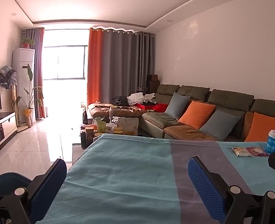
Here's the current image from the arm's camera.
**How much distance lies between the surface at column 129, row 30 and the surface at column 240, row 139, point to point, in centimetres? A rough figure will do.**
347 centimetres

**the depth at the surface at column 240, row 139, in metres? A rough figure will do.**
1.27 metres

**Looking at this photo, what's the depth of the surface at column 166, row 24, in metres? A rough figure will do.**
3.00 metres

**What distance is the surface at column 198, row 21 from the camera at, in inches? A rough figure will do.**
87 inches

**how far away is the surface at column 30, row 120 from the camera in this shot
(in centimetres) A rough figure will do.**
253 centimetres

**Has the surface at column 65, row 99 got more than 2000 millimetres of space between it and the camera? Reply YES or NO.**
YES

